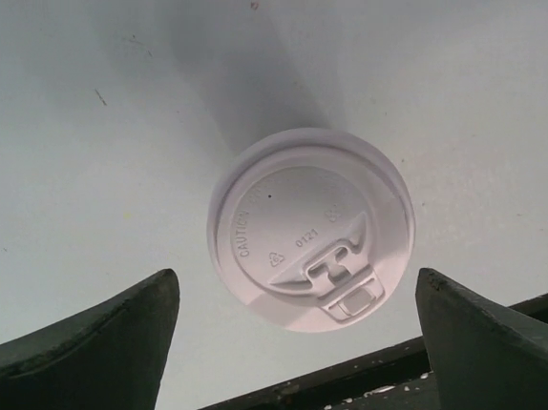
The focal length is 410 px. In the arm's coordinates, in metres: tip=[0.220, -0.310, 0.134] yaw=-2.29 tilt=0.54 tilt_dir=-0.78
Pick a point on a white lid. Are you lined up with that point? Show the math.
White lid: pixel (311, 214)
Where the gripper would land: (295, 255)
Offset right in the image ≈ 0.007 m
Offset up in the image ≈ 0.018 m
Image right, in the arm's axes = (cos(yaw), sin(yaw)) = (cos(-2.29), sin(-2.29)) = (-0.659, -0.752)
Image up, in the arm's axes = (-sin(yaw), cos(yaw)) = (0.752, -0.659)
Move = offset right * image right + offset up * image up = 0.007 * (-0.659, -0.752) + 0.018 * (0.752, -0.659) = (0.009, -0.017) m
Target = tip + move = (0.220, -0.310) + (0.009, -0.017) = (0.229, -0.327) m
Distance to move = sqrt(0.009^2 + (-0.017)^2) = 0.019 m
Lined up (within 0.02 m)? 0.019 < 0.02, so yes
